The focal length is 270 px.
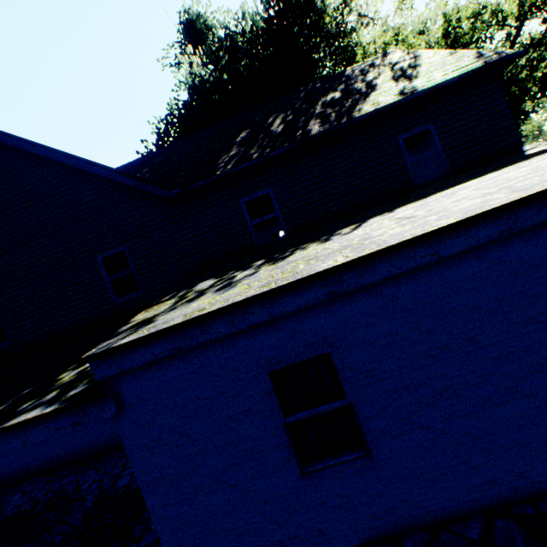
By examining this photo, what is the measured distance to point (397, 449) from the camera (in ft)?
11.2

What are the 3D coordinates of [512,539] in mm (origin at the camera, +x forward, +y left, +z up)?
(2984, -2607, -2905)

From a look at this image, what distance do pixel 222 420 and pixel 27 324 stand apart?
370 inches

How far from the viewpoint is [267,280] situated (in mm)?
3770

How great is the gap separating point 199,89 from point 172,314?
53.9ft

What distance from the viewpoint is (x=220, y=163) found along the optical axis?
8.84 meters

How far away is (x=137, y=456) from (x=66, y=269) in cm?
772

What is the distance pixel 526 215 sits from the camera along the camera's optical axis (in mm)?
3131

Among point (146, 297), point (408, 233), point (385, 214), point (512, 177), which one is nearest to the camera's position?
point (408, 233)

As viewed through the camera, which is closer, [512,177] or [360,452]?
[360,452]

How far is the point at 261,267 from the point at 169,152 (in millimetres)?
10499

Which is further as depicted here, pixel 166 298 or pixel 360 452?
pixel 166 298

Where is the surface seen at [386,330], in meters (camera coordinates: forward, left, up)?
(3.36, -1.39, -0.70)

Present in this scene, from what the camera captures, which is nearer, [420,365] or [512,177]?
[420,365]

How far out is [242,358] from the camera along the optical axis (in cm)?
351

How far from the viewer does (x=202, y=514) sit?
11.9 ft

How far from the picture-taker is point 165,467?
3.65 metres

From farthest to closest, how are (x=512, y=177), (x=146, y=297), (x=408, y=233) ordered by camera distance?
(x=146, y=297)
(x=512, y=177)
(x=408, y=233)

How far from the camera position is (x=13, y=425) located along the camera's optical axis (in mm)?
3654

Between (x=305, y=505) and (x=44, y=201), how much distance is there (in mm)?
10988

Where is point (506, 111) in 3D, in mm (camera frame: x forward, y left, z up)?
(7773, -6620, 4603)

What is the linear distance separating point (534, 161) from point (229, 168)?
691 cm

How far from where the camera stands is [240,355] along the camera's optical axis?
138 inches
